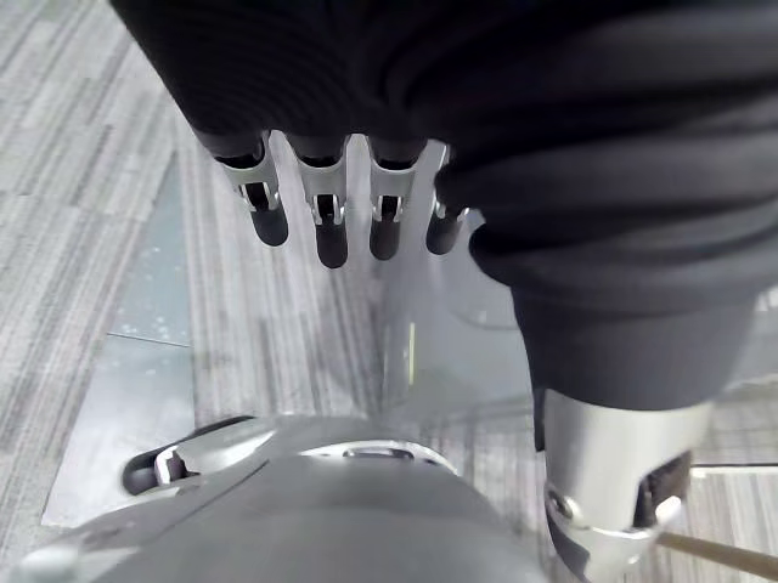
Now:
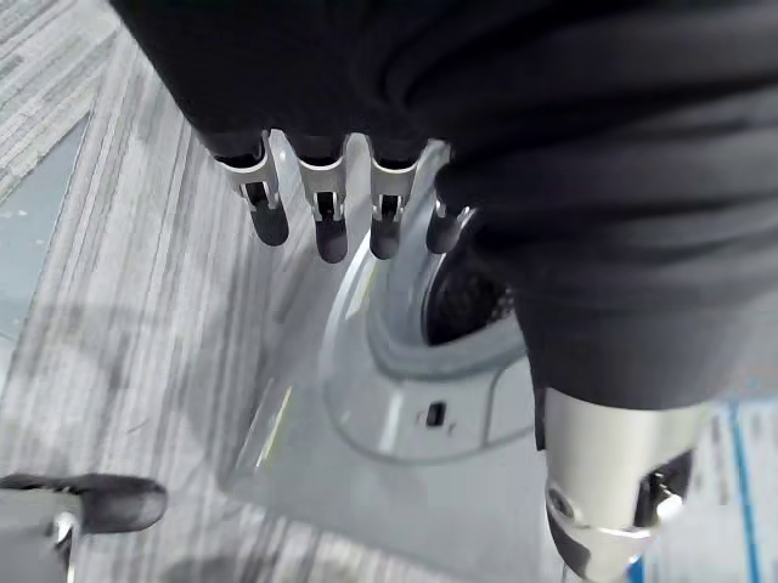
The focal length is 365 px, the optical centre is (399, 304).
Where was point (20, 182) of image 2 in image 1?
[146, 227]
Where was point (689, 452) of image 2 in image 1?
on the gripper
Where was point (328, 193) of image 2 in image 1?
on the gripper
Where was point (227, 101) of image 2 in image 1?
on the gripper
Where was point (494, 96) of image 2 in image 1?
on the gripper
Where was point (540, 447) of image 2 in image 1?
on the gripper
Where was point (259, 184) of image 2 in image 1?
on the gripper
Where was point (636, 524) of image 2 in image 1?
on the gripper
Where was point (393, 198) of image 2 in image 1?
on the gripper
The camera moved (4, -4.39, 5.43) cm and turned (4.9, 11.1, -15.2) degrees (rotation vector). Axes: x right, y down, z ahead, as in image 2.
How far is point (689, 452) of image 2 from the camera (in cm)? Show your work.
In image 1: it moves with the camera, so can't triangulate
Estimated depth ≈ 7.2 cm
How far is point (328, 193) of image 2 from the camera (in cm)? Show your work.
In image 1: it moves with the camera, so can't triangulate
Estimated depth ≈ 15.8 cm
